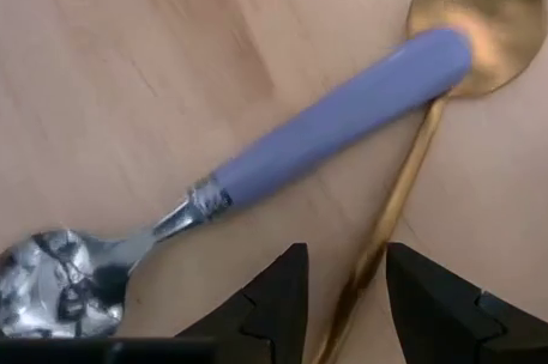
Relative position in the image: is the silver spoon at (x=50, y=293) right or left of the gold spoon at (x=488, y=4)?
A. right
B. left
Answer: B
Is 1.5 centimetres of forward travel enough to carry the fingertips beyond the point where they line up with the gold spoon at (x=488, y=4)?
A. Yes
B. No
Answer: B
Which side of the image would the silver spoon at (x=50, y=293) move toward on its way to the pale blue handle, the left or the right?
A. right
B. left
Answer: A
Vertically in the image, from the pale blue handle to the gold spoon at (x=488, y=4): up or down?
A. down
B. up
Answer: B
